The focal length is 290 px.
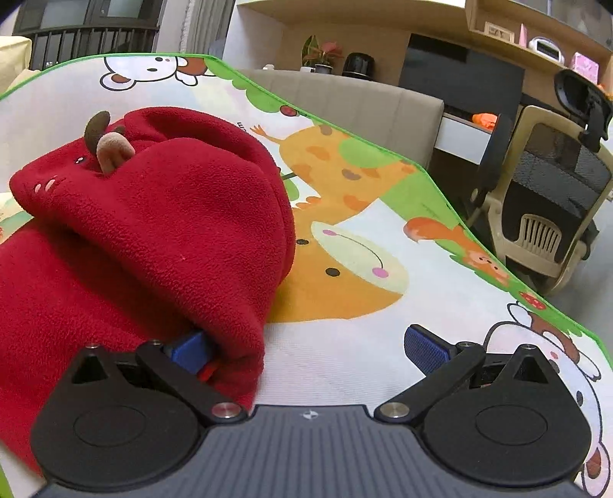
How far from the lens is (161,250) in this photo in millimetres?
120

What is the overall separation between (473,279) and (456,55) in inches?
61.67

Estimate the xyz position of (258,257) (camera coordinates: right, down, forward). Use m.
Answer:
(-0.030, -0.002, 0.165)

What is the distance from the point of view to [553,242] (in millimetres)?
722

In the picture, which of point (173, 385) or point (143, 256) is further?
point (143, 256)

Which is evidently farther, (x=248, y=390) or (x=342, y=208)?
(x=342, y=208)

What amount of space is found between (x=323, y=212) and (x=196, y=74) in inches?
16.43

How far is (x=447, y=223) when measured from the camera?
0.543 metres

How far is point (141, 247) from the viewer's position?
113 millimetres

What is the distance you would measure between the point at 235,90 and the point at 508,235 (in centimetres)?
91.0

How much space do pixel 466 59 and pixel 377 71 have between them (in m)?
0.583

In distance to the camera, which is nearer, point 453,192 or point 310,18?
point 453,192

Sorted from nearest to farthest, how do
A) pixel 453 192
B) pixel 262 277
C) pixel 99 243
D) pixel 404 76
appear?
pixel 99 243, pixel 262 277, pixel 453 192, pixel 404 76

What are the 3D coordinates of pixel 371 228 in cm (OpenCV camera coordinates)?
(9.6, -5.2, 44.5)

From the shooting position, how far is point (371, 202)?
512mm

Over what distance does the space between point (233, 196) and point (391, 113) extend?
47.18 inches

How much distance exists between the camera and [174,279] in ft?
0.375

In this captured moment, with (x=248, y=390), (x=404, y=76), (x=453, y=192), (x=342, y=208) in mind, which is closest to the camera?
(x=248, y=390)

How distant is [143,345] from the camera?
84 mm

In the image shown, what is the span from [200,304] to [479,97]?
66.92 inches

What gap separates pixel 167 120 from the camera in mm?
204

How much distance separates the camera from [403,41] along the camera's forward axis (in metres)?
1.319

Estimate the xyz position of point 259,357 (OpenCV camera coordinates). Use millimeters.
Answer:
(-25, 48, 137)
